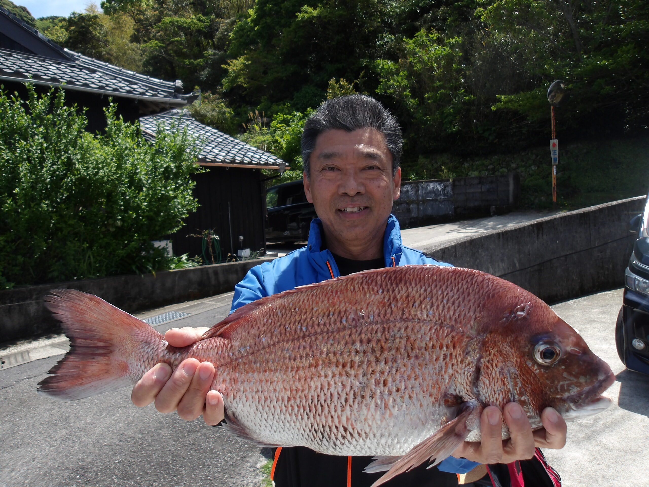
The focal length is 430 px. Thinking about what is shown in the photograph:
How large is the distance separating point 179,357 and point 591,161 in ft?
63.2

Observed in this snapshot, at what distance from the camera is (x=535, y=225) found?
711cm

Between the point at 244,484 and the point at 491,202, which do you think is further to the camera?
the point at 491,202

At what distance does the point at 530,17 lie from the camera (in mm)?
16156

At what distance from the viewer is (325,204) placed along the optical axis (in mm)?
2014

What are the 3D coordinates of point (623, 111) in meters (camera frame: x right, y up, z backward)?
(11.52, 5.09, -16.73)

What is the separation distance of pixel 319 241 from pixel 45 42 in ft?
38.7

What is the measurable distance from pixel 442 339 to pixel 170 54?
4637 cm

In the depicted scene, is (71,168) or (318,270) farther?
(71,168)

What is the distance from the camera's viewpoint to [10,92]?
9.01 metres

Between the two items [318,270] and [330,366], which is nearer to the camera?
[330,366]

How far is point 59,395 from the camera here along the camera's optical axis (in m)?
1.56

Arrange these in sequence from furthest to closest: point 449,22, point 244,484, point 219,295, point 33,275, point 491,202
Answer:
point 449,22 > point 491,202 > point 219,295 > point 33,275 > point 244,484

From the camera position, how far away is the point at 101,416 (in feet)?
14.3

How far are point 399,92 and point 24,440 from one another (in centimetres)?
2265

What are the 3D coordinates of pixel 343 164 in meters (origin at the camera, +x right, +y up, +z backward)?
(0.09, 0.36, -1.98)

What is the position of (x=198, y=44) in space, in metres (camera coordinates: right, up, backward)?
(-12.44, 19.60, -42.78)

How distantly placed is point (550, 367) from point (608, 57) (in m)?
15.7

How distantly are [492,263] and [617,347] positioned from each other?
207 cm

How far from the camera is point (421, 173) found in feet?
71.9

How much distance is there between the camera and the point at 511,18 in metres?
16.3

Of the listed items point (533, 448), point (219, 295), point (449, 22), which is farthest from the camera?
point (449, 22)

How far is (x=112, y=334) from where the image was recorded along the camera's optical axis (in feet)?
5.46
